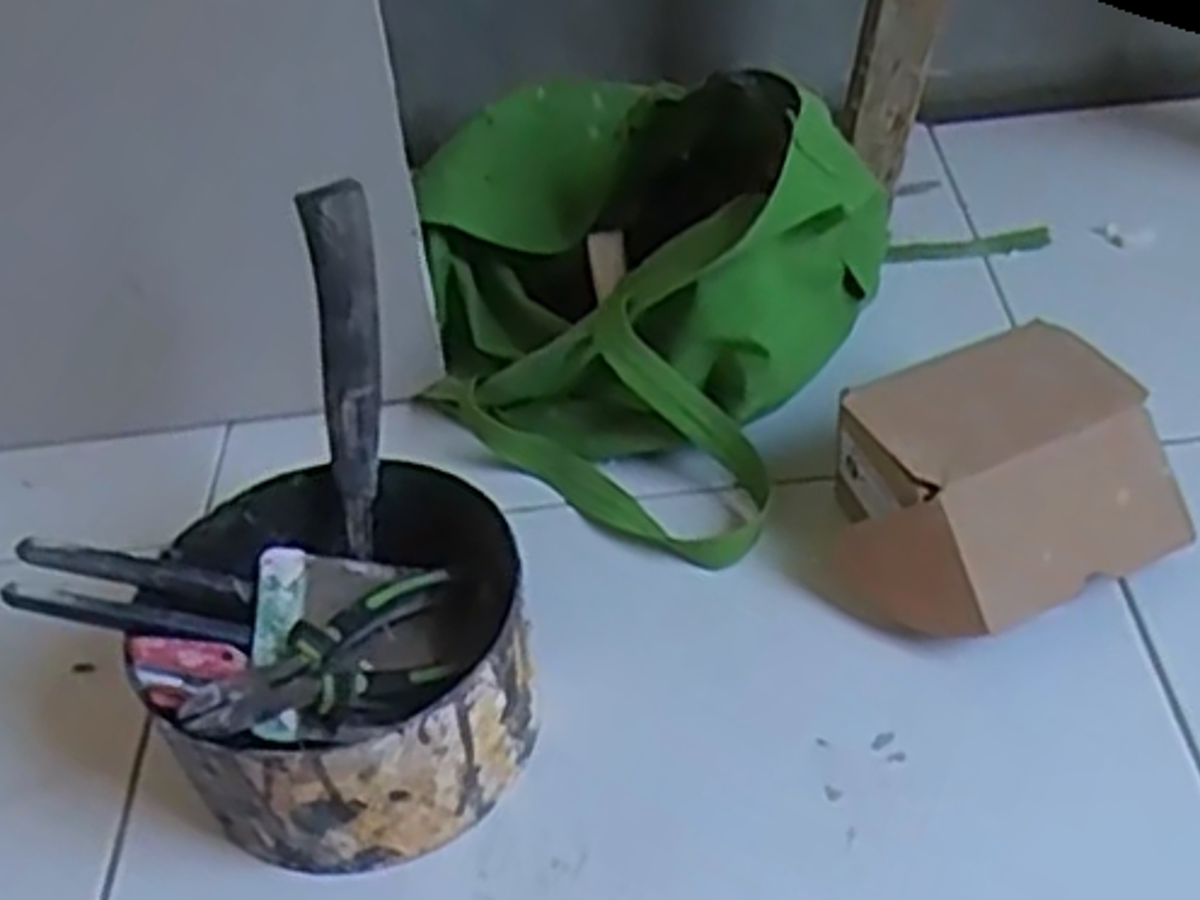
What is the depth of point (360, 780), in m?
0.607
